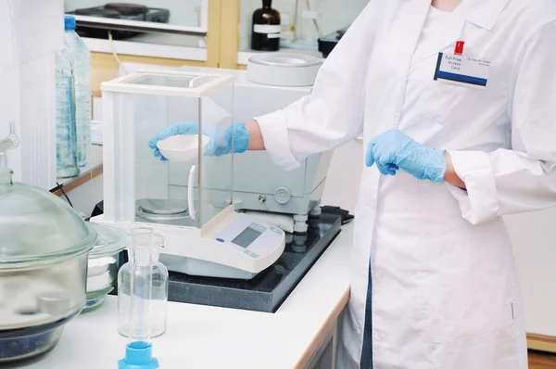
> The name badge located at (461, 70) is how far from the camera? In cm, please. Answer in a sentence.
From the viewpoint of this photo, the name badge located at (461, 70) is 197.2 centimetres away.
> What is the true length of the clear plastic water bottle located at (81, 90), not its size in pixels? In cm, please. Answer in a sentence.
The estimated length of the clear plastic water bottle located at (81, 90) is 28.5 centimetres.
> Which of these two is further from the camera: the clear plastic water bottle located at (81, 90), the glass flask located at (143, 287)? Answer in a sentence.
From the camera's viewpoint, the farther of the clear plastic water bottle located at (81, 90) and the glass flask located at (143, 287) is the clear plastic water bottle.
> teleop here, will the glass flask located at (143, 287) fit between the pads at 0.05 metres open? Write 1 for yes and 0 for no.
0
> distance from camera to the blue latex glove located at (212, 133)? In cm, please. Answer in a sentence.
Relative to the camera, the blue latex glove located at (212, 133) sits at a depth of 202.7 centimetres.
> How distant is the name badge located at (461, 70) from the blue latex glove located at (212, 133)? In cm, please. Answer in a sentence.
The name badge located at (461, 70) lies at a distance from the blue latex glove located at (212, 133) of about 43.1 centimetres.
